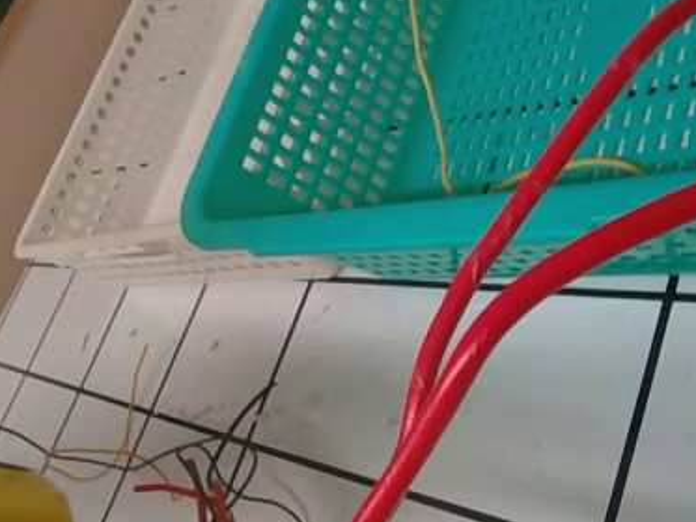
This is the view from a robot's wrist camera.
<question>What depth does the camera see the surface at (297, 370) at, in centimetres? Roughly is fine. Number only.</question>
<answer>39</answer>
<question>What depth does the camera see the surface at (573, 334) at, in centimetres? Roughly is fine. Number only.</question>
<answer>30</answer>
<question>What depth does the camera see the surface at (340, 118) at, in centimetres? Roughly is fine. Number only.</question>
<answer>38</answer>
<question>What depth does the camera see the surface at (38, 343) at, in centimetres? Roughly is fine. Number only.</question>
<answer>61</answer>
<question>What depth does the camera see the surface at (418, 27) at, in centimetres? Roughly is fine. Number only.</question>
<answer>38</answer>
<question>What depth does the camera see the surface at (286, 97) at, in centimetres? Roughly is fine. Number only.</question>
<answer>37</answer>
